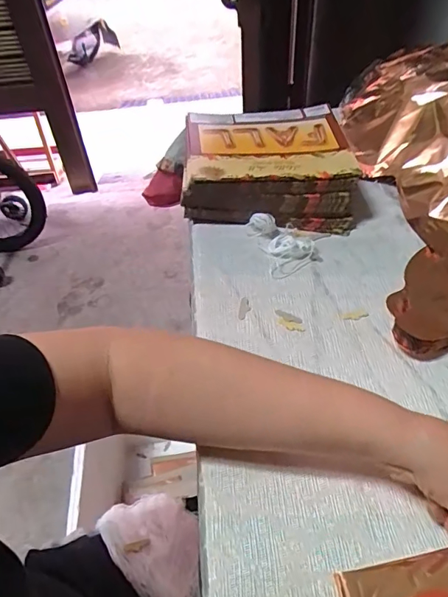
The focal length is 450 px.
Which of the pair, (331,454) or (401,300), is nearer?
(331,454)

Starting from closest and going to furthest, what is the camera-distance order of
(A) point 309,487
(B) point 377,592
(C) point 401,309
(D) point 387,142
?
1. (B) point 377,592
2. (A) point 309,487
3. (C) point 401,309
4. (D) point 387,142

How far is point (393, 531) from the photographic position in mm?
326

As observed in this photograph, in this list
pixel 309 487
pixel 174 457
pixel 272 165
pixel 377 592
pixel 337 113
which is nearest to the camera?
pixel 377 592

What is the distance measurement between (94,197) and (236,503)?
186.8 centimetres

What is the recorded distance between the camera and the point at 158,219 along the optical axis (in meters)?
1.810

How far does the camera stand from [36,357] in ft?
0.910

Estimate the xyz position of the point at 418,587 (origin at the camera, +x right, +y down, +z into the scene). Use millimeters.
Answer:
(124, 184, 288)

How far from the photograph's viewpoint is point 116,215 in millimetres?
1854

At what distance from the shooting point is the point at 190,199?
20.46 inches

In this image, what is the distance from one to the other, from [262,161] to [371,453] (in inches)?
14.08

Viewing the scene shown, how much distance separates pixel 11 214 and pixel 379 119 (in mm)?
1607

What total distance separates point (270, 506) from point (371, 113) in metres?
0.549

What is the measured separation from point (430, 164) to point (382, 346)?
0.271m

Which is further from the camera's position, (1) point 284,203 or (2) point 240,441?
(1) point 284,203

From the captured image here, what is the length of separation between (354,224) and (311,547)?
37.0cm

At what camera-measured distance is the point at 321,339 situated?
0.442m

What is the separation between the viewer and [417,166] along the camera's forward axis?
57.5 centimetres

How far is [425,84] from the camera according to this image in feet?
1.986

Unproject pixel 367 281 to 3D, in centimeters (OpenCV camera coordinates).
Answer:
(15.7, -1.8, 49.5)

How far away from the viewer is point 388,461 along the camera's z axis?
11.53 inches

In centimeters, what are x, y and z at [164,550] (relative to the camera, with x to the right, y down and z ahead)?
(-6.0, 25.3, 45.4)

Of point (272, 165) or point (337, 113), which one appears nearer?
point (272, 165)
